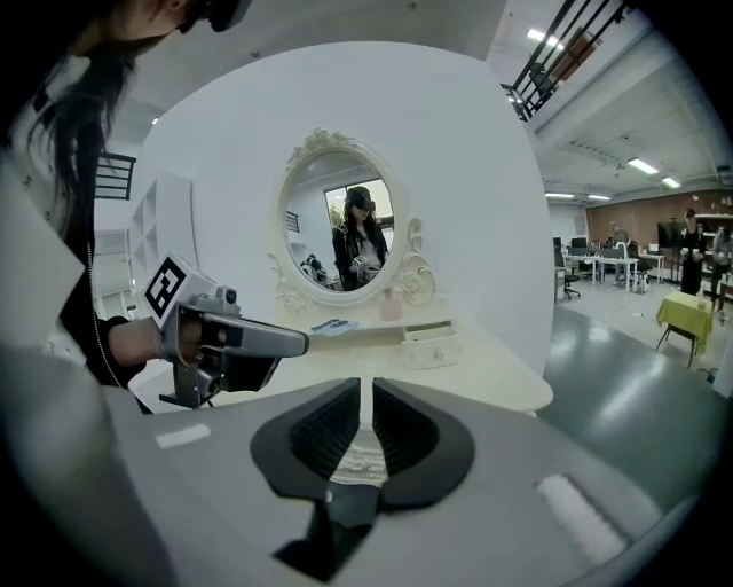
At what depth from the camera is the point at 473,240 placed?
55.2 cm

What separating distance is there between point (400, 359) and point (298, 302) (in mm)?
469

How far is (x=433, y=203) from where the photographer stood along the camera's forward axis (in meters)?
0.543

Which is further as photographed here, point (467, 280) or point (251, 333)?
point (467, 280)

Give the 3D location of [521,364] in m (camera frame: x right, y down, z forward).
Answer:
(0.376, 0.174, 0.320)

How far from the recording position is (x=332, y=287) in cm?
69.3

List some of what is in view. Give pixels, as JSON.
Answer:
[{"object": "oval mirror", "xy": [349, 235]}]

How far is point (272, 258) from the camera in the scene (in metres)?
0.672

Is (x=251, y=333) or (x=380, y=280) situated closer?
(x=251, y=333)

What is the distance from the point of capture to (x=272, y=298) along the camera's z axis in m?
0.734

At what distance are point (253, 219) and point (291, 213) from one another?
0.663 feet

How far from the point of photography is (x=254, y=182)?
0.641 meters

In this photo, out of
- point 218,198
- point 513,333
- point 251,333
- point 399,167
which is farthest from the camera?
point 218,198

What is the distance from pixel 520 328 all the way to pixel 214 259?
159.0 cm

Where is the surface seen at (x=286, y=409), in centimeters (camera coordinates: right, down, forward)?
(-3.4, 5.0, 6.1)

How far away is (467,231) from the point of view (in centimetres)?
54.8

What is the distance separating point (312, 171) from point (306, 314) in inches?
23.40

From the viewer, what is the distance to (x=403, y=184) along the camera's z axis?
540mm
